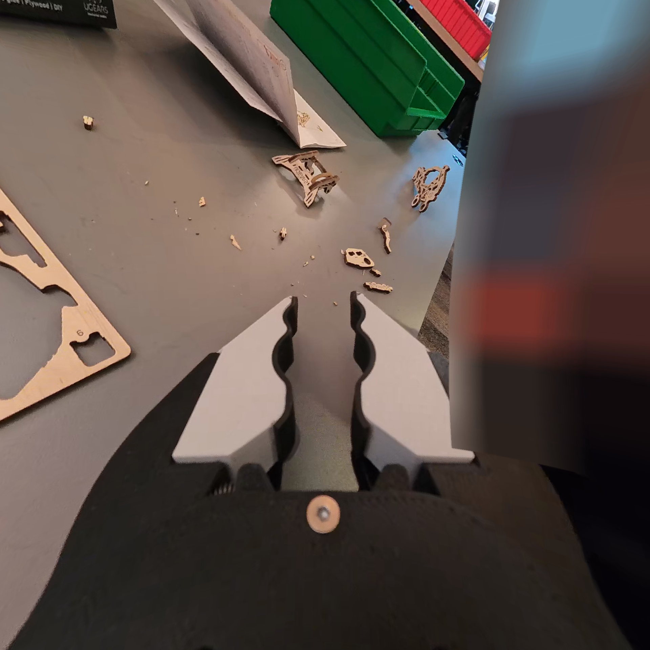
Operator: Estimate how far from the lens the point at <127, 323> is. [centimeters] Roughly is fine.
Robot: Roughly 13 centimeters
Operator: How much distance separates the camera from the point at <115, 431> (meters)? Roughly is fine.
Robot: Roughly 0.11 meters
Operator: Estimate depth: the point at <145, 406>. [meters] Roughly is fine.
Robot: Roughly 0.12 meters
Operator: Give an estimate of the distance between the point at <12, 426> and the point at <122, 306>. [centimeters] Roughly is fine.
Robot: Roughly 6 centimeters
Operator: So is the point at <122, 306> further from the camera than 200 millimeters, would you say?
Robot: No
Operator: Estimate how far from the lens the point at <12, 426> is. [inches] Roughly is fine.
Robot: Roughly 4 inches
